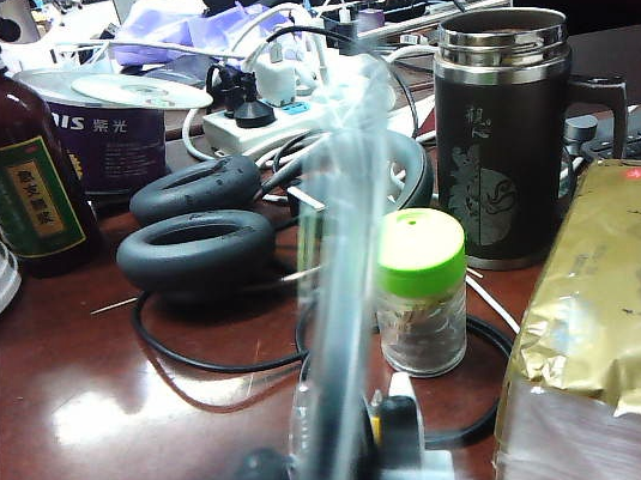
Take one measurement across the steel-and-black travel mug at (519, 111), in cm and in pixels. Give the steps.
Physical size: about 16.2 cm
Edges: (516, 8), (525, 265)
Apparent size = sqrt((525 - 516)^2 + (265 - 8)^2) = 257 px
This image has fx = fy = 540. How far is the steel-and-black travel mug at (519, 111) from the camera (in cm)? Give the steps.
Distance from the camera = focal length * physical size / apparent size = 540 * 16.2 / 257 = 34.0 cm
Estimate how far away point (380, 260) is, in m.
0.26
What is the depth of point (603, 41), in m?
0.38
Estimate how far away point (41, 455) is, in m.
0.28
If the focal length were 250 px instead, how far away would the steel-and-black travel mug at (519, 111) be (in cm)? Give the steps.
Distance from the camera = focal length * physical size / apparent size = 250 * 16.2 / 257 = 15.8 cm
